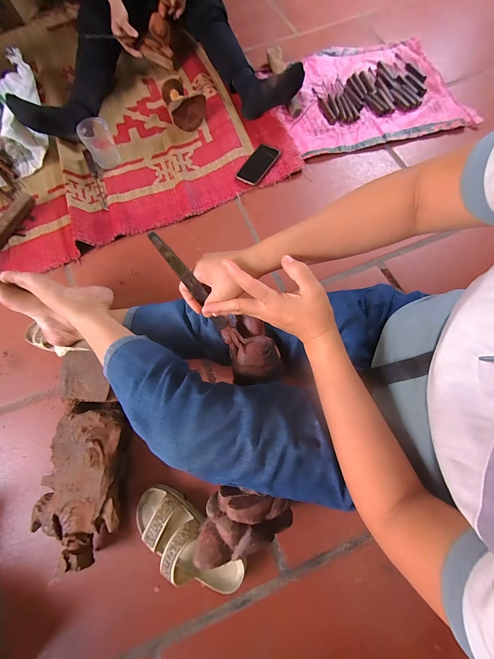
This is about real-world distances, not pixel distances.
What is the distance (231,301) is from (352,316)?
0.222 m

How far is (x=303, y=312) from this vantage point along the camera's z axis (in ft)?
1.004

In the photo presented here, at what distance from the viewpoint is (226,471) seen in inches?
12.58

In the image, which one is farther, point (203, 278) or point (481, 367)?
point (203, 278)

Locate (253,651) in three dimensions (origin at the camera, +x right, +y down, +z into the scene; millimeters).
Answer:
(12, 587, 473)

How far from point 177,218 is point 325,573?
911 millimetres

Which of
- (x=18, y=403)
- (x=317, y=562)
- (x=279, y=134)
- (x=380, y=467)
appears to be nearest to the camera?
(x=380, y=467)

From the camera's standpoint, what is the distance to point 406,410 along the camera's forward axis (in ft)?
1.014

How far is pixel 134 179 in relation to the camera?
800 mm

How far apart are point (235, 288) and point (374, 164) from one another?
758 millimetres

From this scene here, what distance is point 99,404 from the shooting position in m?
0.522

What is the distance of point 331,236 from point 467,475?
0.260 m

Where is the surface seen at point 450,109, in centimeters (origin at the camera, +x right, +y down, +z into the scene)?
(65.1, -70.3, 82.7)

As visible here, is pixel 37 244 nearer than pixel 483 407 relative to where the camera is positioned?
No

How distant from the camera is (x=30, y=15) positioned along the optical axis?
106.0 cm

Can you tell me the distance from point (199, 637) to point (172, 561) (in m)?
0.183

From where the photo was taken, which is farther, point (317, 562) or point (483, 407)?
point (317, 562)

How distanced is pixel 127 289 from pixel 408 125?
3.261ft

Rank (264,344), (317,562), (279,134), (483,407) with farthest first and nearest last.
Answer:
(279,134) → (317,562) → (264,344) → (483,407)

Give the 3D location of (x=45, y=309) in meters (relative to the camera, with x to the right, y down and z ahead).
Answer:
(-0.426, -0.043, 0.546)

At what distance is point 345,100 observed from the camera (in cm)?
86.0

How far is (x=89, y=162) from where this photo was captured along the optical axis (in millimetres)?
834

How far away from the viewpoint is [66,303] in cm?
50.5
